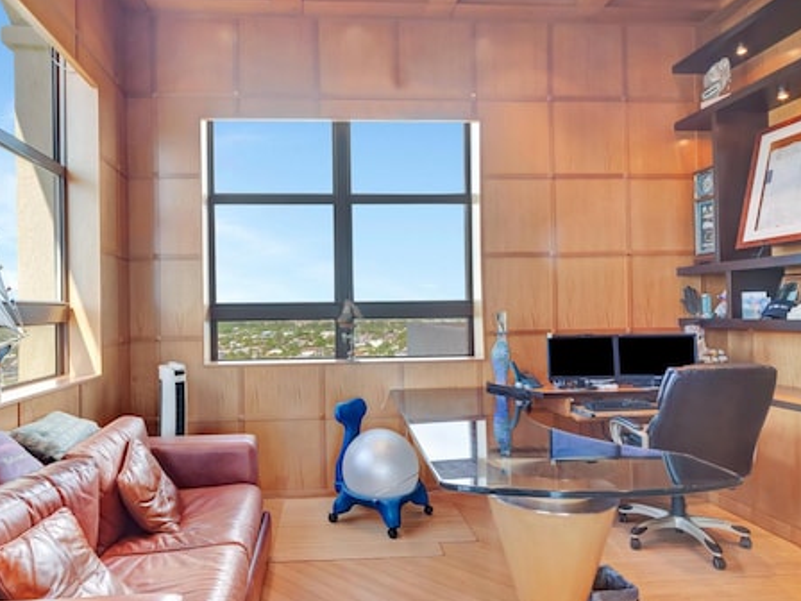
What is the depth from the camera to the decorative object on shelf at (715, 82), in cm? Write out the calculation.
Edges: (729, 58), (701, 107)
Physical span parallel to the image plane ≈ 41.3 cm
Apparent span = √((729 − 701)² + (107 − 58)²) = 56 px
Focal length ≈ 510 px
Distance = focal length × physical span / apparent span = 510 × 41.3 / 56 = 376.1 cm
